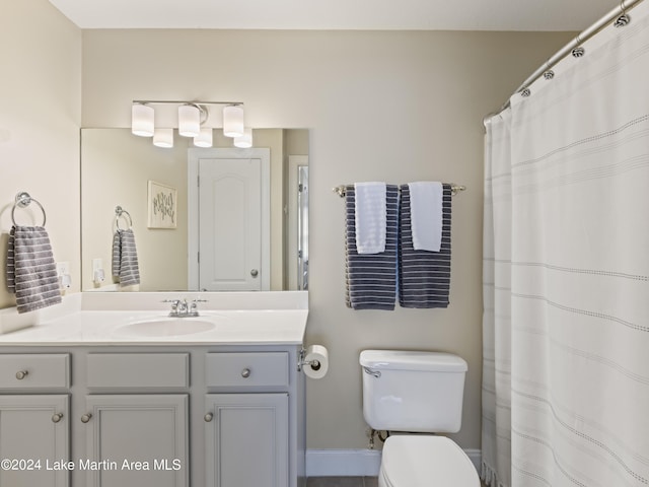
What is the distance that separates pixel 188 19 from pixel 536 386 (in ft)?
7.59

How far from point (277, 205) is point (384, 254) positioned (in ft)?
2.04

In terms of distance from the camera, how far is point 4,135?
1501 mm

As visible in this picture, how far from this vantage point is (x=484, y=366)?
1.92m

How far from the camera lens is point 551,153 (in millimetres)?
1309

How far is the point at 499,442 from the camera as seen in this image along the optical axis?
5.78ft

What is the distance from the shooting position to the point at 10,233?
1515mm

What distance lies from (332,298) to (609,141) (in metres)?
1.35

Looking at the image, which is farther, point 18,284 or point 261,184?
point 261,184

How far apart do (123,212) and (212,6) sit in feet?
3.71

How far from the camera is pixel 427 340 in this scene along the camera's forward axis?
1.96m

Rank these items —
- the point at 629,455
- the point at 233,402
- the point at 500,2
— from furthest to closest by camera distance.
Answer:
the point at 500,2, the point at 233,402, the point at 629,455

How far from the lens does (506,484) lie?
67.9 inches

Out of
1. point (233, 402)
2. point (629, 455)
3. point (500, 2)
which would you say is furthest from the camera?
point (500, 2)

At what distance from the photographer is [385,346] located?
1965mm

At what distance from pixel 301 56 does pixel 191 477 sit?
6.58ft

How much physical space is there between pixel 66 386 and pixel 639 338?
184 cm

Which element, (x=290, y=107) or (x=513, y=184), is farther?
(x=290, y=107)

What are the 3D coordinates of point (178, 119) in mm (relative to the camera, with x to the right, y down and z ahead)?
(-759, -648, 1906)

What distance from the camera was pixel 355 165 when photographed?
1960 mm

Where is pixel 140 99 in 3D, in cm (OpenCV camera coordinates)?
(-98, -77, 195)

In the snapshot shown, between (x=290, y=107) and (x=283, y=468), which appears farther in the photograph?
(x=290, y=107)

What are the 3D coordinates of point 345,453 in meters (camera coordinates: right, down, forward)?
(0.11, 1.13, 1.97)
